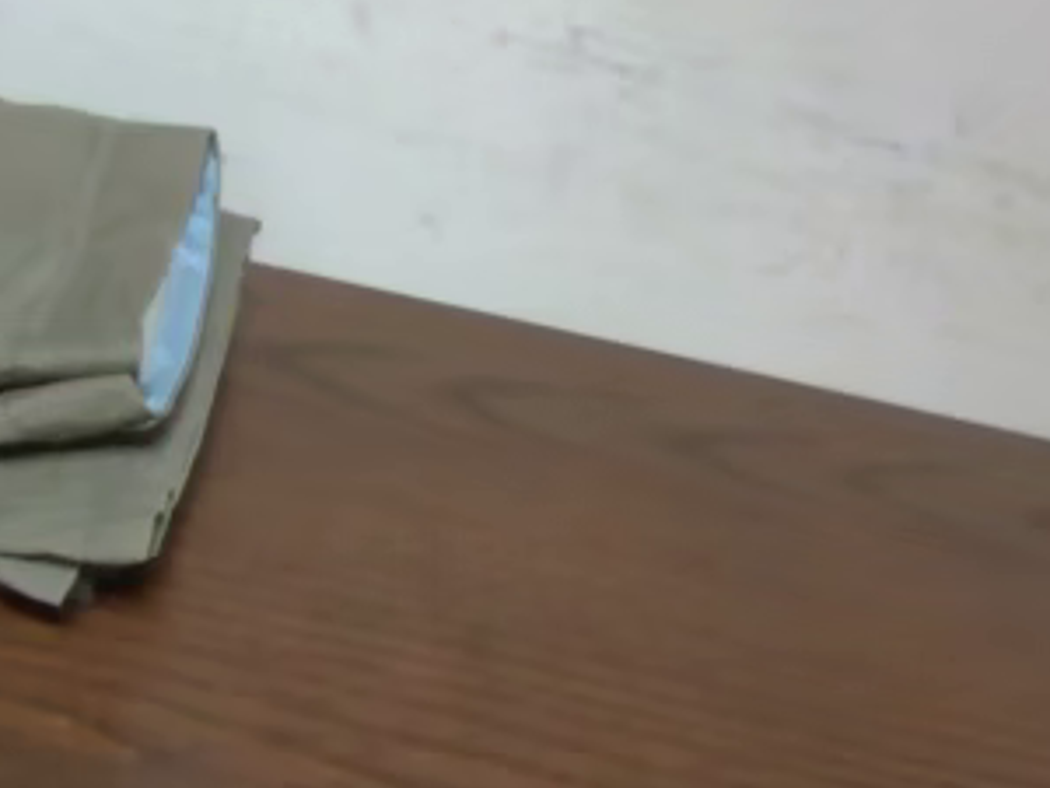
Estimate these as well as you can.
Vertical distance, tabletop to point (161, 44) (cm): 9.6
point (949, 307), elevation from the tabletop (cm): 6.5
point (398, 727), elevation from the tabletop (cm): 0.0
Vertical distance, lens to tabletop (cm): 24.6
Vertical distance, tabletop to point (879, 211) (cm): 10.6
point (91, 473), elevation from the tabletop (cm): 3.5
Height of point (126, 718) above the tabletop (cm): 0.0
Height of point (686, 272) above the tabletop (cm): 4.9
